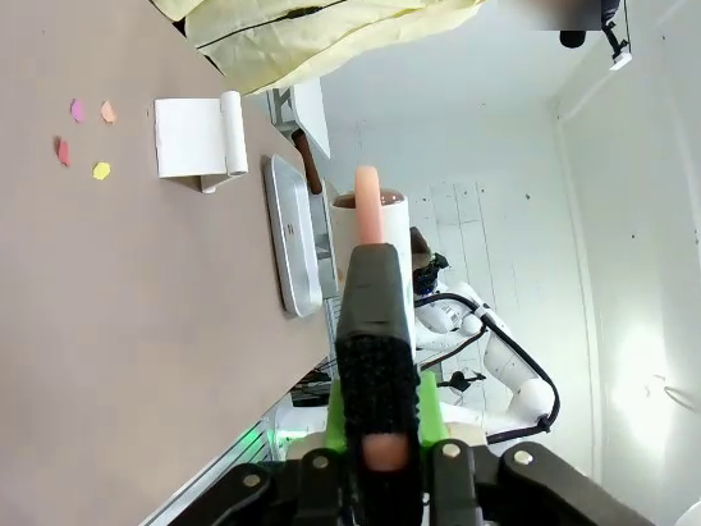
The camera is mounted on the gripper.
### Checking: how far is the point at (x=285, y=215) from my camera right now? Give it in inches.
42.1in

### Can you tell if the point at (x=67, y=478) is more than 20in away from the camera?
Nope

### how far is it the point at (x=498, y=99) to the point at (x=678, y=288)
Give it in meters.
2.233m

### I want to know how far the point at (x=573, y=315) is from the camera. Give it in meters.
3.615m

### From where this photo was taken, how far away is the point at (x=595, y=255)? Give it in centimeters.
336.5cm

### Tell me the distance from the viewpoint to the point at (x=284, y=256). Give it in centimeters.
95.0cm

